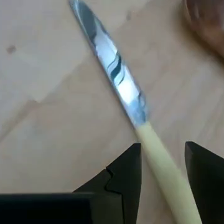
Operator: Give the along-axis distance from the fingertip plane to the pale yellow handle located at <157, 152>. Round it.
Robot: 0.02 m
